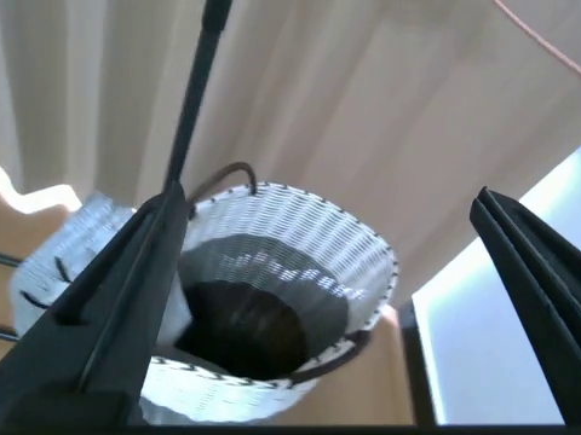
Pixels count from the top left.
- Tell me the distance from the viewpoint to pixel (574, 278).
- Its depth is about 125 mm.
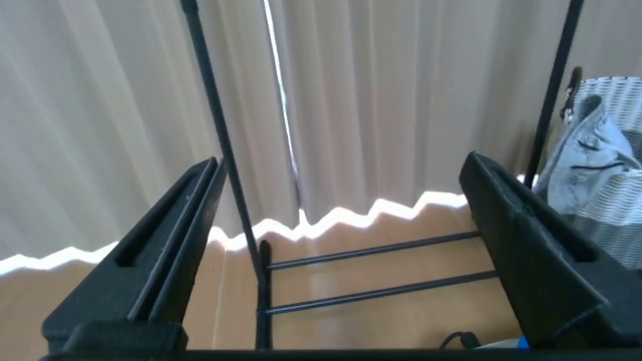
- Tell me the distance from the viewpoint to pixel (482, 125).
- Its depth is about 1041 mm.
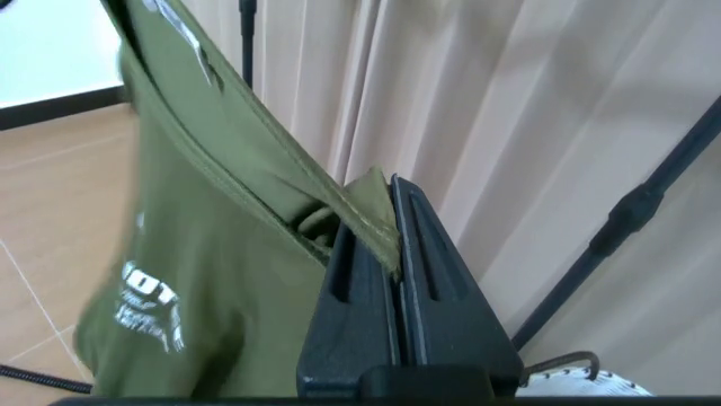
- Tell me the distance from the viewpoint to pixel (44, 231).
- Its depth is about 1085 mm.
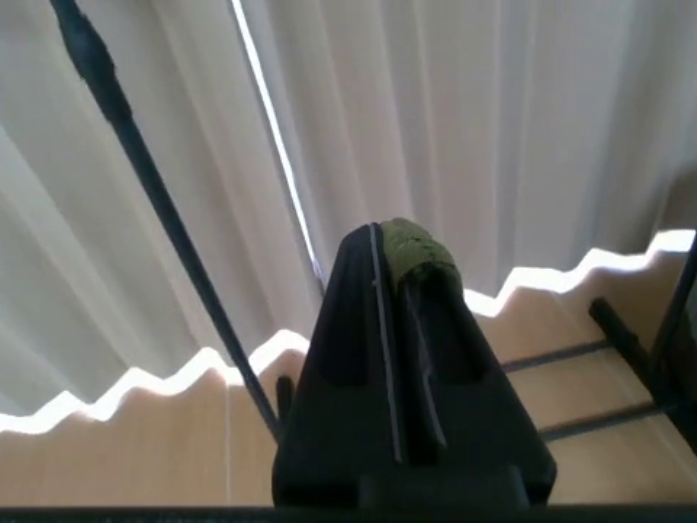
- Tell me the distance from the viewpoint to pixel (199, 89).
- Its depth is about 728 mm.
